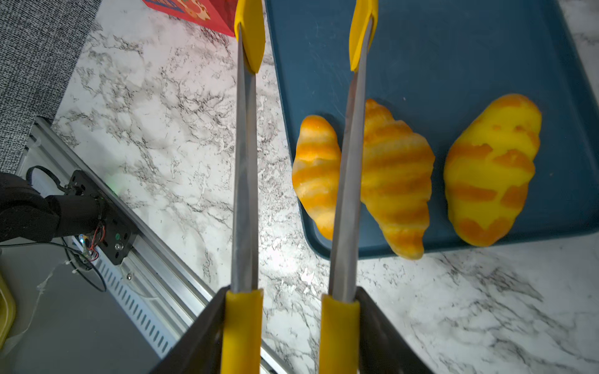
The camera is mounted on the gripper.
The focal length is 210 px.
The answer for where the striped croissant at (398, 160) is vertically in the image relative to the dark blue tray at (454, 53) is down.
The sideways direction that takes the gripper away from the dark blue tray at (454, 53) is left.
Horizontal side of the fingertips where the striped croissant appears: right
